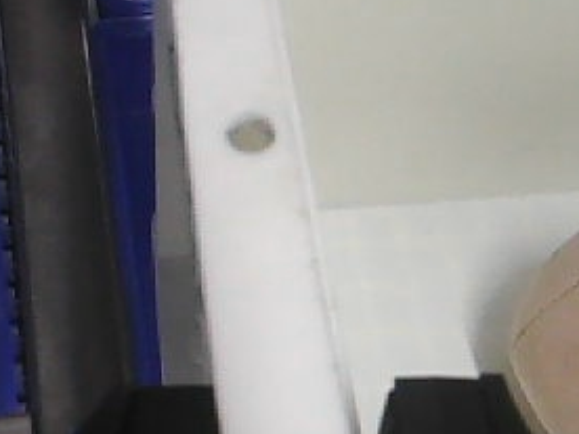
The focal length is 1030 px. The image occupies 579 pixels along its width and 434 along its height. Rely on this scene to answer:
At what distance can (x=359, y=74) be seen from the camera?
0.309 metres

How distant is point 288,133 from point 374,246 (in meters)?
0.261

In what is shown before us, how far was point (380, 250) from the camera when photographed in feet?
1.241

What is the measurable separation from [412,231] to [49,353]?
0.149m

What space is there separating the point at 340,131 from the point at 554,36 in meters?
0.072

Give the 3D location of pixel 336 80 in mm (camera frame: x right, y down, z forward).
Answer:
(14, -41, 309)

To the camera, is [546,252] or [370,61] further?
[546,252]

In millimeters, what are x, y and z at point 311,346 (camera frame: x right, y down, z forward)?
(2, 13, 108)

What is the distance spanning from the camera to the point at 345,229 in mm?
380

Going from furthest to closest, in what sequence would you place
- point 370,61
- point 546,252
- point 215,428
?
point 546,252, point 370,61, point 215,428

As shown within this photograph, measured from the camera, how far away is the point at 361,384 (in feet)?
1.142

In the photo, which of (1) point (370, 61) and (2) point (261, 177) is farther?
(1) point (370, 61)

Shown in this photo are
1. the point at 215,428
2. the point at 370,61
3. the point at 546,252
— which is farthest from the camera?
the point at 546,252

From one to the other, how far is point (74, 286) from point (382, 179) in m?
0.133

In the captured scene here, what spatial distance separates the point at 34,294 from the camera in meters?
0.414

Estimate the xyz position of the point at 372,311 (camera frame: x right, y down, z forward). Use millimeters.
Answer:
(29, 33, 364)

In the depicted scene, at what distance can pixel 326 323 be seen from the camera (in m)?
0.109

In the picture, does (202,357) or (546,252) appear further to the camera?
(546,252)

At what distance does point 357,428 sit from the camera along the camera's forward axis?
0.346 ft

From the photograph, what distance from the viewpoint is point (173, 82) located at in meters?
0.137

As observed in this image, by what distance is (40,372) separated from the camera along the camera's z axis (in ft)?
1.331

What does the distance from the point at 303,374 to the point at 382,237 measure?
27.7cm
